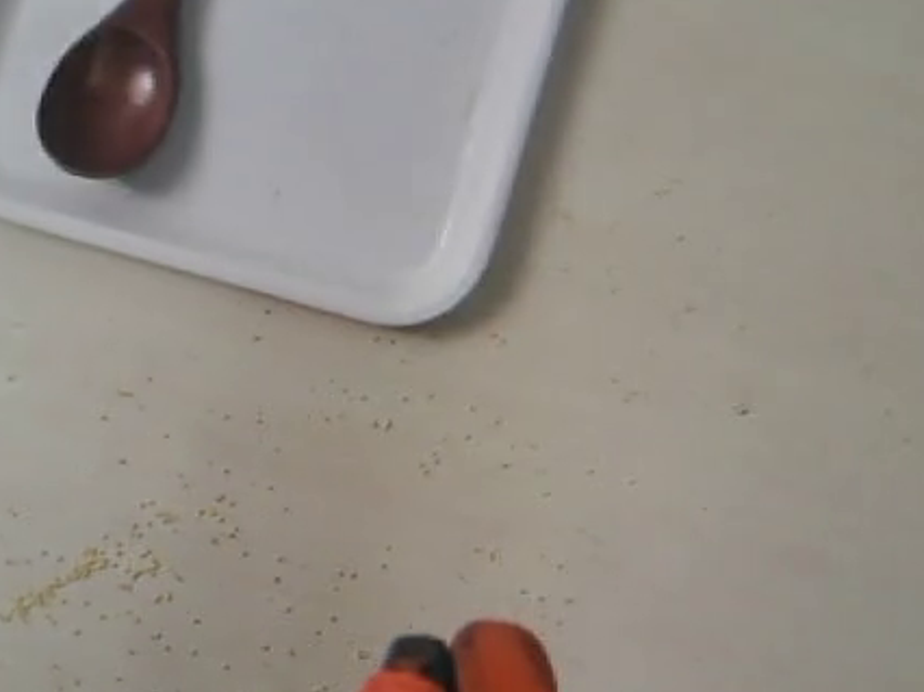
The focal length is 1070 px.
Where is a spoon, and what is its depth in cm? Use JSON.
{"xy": [107, 109], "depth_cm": 34.9}
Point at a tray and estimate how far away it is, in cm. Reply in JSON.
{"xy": [339, 159], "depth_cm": 35.7}
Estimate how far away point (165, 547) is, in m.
0.353
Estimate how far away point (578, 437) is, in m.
0.352
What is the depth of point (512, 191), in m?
0.357
